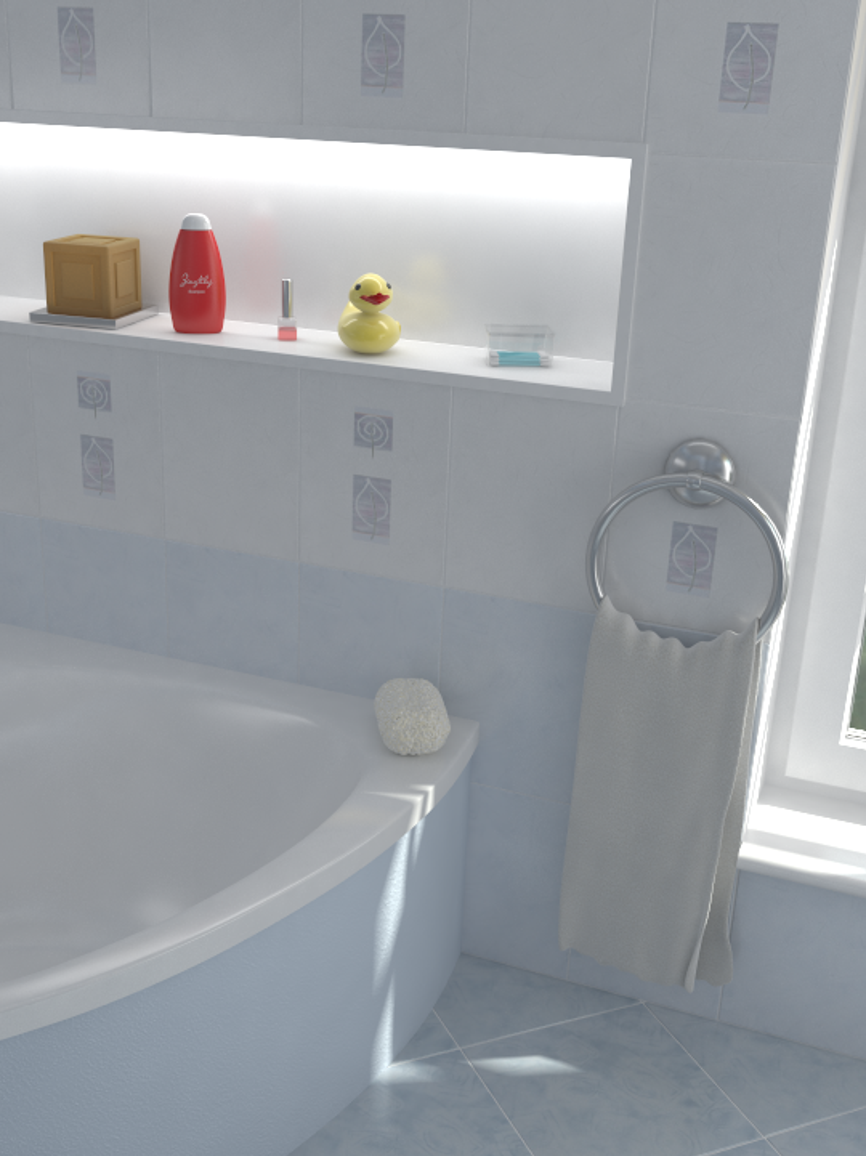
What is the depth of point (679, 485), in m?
2.011
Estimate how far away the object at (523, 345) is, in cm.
217.4
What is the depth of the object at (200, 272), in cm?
230.6
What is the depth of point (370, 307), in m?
2.170
